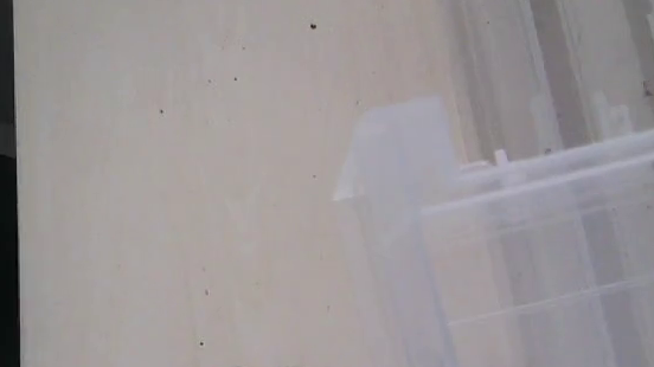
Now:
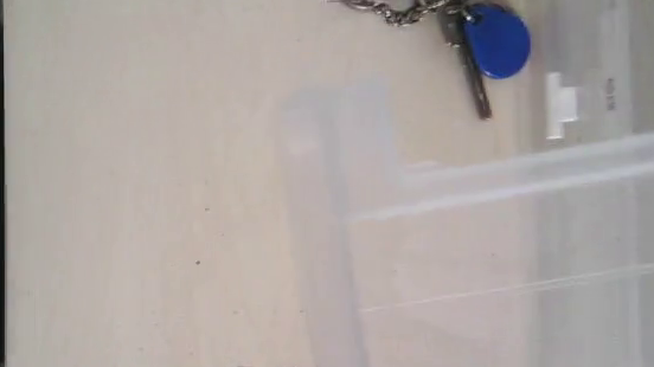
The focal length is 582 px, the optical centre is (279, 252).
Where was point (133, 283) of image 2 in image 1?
out of view
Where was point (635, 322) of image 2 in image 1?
out of view
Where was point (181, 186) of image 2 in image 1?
[190, 275]
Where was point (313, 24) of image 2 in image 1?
[298, 129]
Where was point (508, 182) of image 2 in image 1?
[486, 252]
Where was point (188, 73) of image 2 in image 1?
[192, 177]
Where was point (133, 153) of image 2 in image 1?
[145, 249]
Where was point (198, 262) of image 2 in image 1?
[209, 344]
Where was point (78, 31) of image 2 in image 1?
[95, 149]
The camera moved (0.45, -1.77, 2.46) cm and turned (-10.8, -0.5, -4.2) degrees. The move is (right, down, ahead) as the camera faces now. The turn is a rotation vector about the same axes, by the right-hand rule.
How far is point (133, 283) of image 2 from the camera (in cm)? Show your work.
Match in image 1: out of view, so can't triangulate
Depth by eye ≈ 28.5 cm
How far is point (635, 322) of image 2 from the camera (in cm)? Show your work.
Match in image 1: out of view, so can't triangulate
Depth by eye ≈ 31.4 cm
